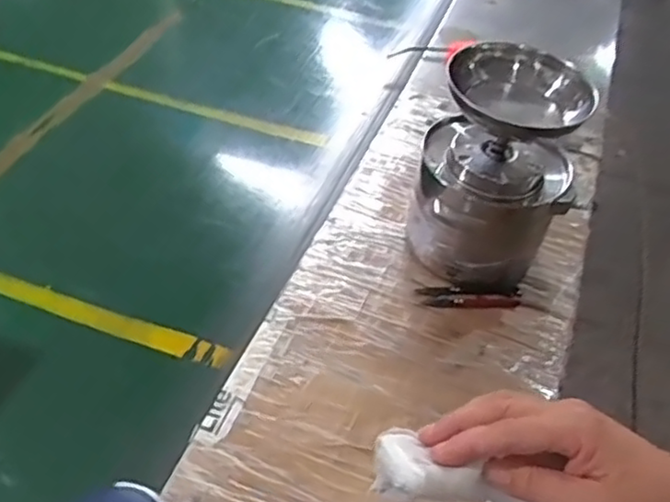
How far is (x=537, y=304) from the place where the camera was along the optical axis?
0.685 m

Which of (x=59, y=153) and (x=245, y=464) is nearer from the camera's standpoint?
(x=245, y=464)

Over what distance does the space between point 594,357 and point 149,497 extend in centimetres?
127.8

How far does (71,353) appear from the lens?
62.7cm

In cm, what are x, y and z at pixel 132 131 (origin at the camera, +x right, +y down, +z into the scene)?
(-25.8, -15.1, 87.2)

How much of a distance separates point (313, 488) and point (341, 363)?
0.120m

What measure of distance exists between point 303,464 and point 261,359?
106 mm

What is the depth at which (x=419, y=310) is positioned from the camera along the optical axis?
0.660 metres

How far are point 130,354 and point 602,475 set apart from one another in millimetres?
430

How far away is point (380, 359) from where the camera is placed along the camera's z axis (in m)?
0.613

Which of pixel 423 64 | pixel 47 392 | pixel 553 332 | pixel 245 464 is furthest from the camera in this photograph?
pixel 423 64

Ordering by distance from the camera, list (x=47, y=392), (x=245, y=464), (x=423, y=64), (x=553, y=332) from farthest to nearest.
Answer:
(x=423, y=64)
(x=553, y=332)
(x=47, y=392)
(x=245, y=464)

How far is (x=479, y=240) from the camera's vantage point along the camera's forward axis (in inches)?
25.34

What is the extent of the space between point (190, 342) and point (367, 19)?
0.774 m

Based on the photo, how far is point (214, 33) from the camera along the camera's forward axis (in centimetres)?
123.0

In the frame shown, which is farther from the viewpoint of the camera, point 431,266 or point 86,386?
point 431,266

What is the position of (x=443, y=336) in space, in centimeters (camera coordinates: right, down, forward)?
(10.1, 8.0, 64.2)

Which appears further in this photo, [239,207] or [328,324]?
[239,207]

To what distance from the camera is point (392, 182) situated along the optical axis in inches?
31.72

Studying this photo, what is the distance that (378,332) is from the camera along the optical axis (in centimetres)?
63.2

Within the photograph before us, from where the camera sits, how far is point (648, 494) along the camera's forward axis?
0.346 m

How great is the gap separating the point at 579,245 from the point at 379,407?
1.062ft

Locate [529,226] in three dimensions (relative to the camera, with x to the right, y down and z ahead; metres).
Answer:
(0.178, -0.022, 0.629)
